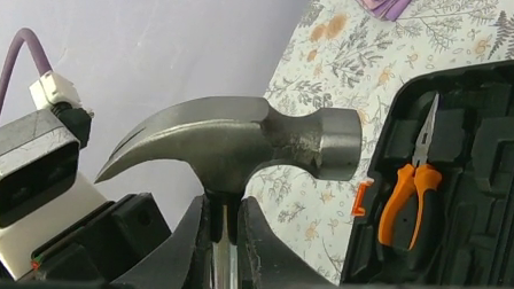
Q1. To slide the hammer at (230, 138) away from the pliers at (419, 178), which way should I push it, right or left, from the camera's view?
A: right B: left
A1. B

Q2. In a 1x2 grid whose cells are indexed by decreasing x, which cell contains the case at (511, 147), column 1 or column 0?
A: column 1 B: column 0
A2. B

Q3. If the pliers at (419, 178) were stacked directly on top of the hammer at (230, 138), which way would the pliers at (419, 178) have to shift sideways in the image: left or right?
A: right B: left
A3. B

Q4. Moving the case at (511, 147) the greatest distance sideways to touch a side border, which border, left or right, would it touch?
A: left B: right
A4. A

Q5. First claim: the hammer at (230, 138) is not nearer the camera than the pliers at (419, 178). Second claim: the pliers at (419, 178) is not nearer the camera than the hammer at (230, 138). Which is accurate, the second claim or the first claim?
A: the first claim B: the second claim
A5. B

